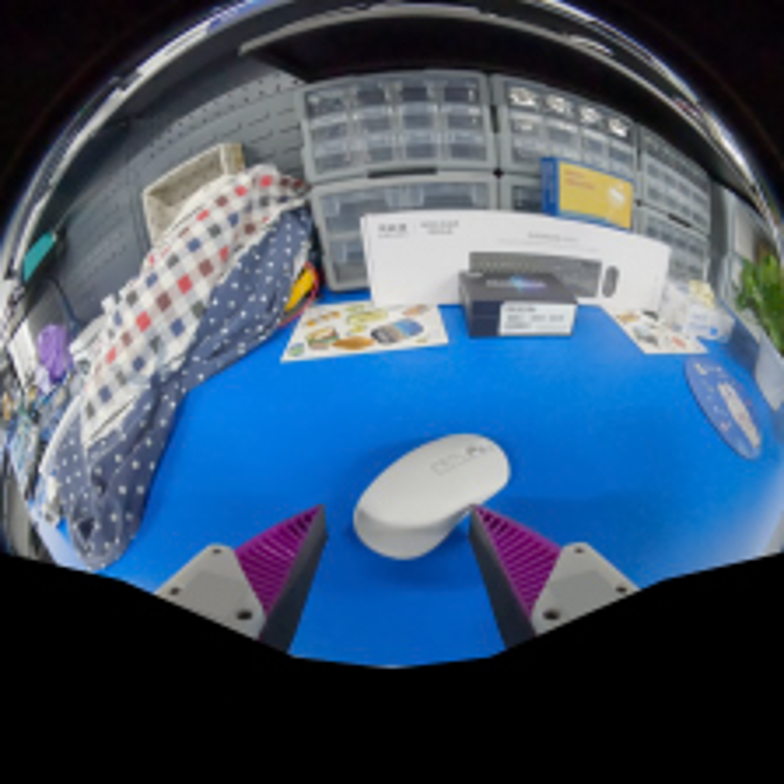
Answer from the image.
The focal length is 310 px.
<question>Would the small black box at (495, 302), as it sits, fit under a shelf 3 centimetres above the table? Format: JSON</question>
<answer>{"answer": false}</answer>
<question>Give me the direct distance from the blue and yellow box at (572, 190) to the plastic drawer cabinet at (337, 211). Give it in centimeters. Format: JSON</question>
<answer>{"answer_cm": 34.5}</answer>
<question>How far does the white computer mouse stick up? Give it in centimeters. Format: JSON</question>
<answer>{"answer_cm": 2.9}</answer>
